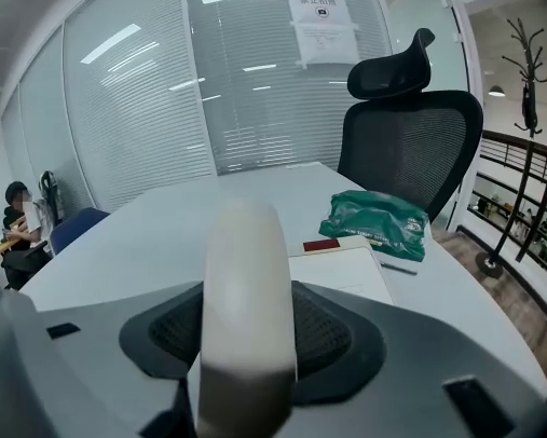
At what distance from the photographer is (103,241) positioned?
33.5cm

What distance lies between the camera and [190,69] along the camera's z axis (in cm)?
53.0

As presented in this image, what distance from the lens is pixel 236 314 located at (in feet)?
0.250

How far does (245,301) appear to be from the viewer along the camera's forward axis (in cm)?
7.9

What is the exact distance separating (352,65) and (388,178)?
0.633 metres

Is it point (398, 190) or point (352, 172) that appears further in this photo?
point (352, 172)

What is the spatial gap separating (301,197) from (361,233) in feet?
0.814

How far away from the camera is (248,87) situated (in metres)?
0.617

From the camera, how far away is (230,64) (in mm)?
548

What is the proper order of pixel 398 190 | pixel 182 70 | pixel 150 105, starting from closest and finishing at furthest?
pixel 398 190 → pixel 182 70 → pixel 150 105

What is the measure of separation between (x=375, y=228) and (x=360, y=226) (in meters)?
0.021

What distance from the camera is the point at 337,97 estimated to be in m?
0.663

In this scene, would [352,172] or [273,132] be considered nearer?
[352,172]

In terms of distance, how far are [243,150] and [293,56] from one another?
52.5 centimetres

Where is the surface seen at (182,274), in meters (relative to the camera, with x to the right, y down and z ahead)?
(-0.146, 0.095, 0.240)

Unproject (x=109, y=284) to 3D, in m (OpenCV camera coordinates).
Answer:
(-0.297, 0.132, 0.209)

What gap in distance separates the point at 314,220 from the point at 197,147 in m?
0.715

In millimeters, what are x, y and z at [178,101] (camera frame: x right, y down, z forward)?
(-457, -574, 603)

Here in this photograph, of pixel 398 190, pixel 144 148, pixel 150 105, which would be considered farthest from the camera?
pixel 144 148

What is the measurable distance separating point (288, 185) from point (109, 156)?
43.55 inches

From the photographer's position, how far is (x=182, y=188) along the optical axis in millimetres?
704

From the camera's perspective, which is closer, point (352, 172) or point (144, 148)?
point (352, 172)

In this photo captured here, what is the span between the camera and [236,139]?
741 millimetres
